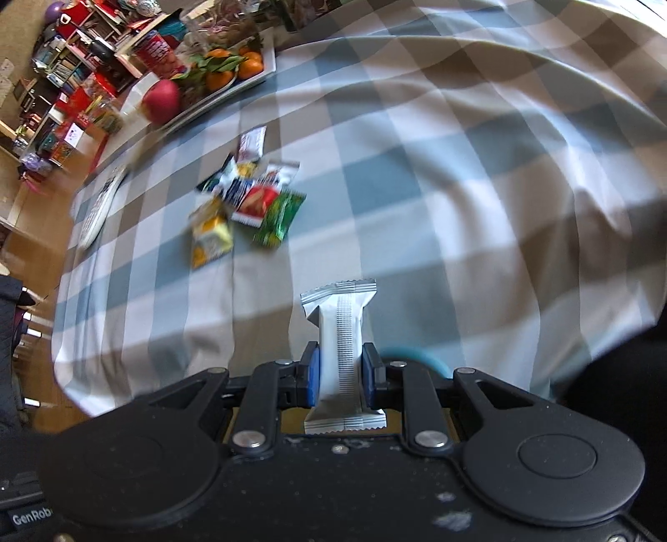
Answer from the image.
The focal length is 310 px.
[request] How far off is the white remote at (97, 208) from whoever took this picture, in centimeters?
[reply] Depth: 42.7 cm.
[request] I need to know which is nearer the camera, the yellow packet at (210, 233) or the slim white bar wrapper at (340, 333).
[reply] The slim white bar wrapper, it seems.
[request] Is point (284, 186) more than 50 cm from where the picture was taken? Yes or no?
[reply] no
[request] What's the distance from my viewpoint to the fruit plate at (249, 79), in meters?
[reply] Somewhere near 0.396 m.
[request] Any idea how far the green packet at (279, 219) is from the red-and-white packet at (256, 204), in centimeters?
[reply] They're about 3.9 cm apart.
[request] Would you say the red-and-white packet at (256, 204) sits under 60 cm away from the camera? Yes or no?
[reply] yes
